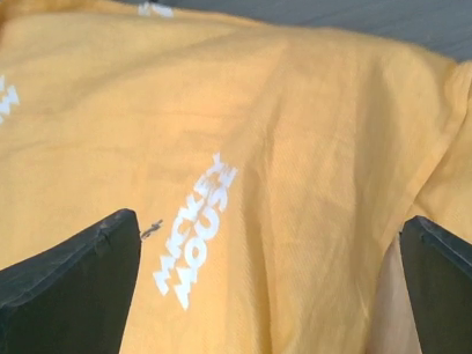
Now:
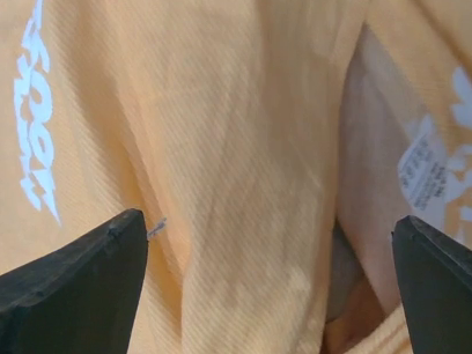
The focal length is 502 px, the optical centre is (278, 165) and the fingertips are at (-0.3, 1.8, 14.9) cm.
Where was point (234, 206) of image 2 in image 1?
[321, 315]
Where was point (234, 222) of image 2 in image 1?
[319, 324]
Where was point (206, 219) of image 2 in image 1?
[307, 317]
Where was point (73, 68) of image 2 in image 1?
[243, 214]
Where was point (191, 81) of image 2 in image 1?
[313, 237]
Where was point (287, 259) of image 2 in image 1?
out of view
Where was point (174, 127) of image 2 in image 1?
[297, 261]
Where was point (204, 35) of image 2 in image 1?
[324, 214]
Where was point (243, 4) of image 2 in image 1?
[349, 203]
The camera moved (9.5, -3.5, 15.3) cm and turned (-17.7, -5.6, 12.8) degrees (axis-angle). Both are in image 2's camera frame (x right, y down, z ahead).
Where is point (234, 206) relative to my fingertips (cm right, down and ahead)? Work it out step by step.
Match in image 1: (321, 315)
Lens distortion: small
Without the rotation = (321, 315) rotated by (17.7, 5.6, -12.8) degrees = (383, 140)
Parallax in x = 383 - 234 = 149 px
Pixels from centre = 383 - 278 = 105 px
Depth = (focal length × move right - pixels from centre × move ahead) / parallax = (502 × 9.5 - 105 × 15.3) / 149 = (4769 - 1606.5) / 149 = 3162.5 / 149 = 21.2 cm
Right of the camera = (x - centre x) × depth / focal length = (234 - 278) × 21.2 / 502 = -1.9 cm
Down from the camera = (y - centre y) × depth / focal length = (206 - 165) × 21.2 / 502 = 1.7 cm
From the fingertips = (right, down, depth) - fingertips = (-1.9, 1.7, 21.2) - (-0.3, 1.8, 14.9) = (-1.6, -0.1, 6.3) cm
Between the fingers? no
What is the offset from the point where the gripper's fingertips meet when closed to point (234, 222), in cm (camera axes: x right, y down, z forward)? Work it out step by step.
Match in image 1: (319, 324)
Lens distortion: small
Without the rotation = (319, 324) rotated by (17.7, 5.6, -12.8) degrees = (382, 148)
Parallax in x = 382 - 234 = 148 px
Pixels from centre = 382 - 278 = 104 px
Depth = (focal length × move right - pixels from centre × move ahead) / parallax = (502 × 9.5 - 104 × 15.3) / 148 = (4769 - 1591.2) / 148 = 3177.8 / 148 = 21.5 cm
Right of the camera = (x - centre x) × depth / focal length = (234 - 278) × 21.5 / 502 = -1.9 cm
Down from the camera = (y - centre y) × depth / focal length = (222 - 165) × 21.5 / 502 = 2.4 cm
From the fingertips = (right, down, depth) - fingertips = (-1.9, 2.4, 21.5) - (-0.3, 1.8, 14.9) = (-1.6, 0.6, 6.6) cm
Between the fingers? no
